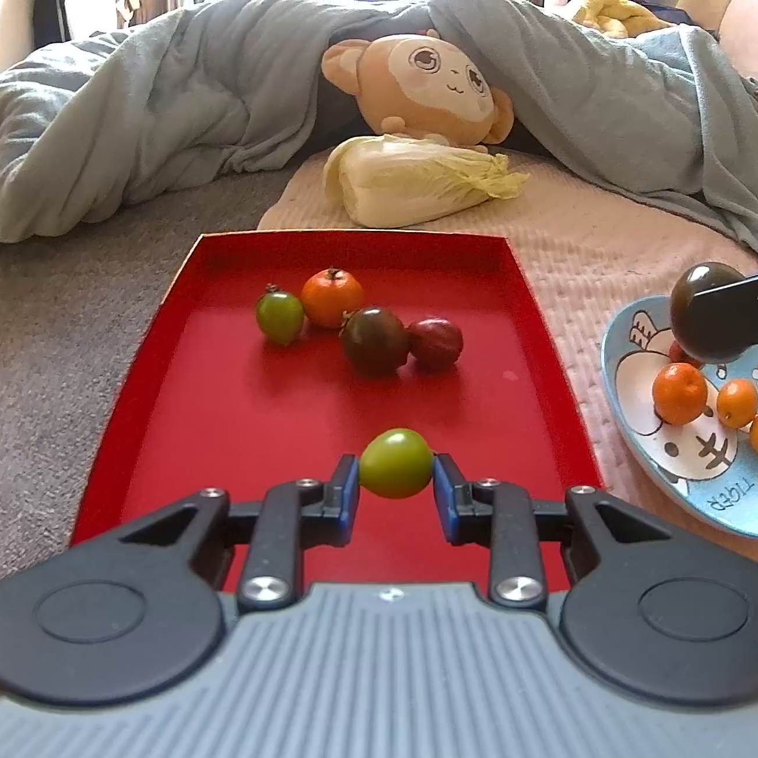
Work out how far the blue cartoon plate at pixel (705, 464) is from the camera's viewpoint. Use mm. ~212 mm
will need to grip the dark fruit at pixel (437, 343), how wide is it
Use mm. ~31 mm
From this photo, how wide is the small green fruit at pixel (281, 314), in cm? ~3.3 cm
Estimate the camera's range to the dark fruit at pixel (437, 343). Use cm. ~24.5 cm
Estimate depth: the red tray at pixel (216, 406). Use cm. ~23.6 cm
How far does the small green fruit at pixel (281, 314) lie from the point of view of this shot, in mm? ~258 mm
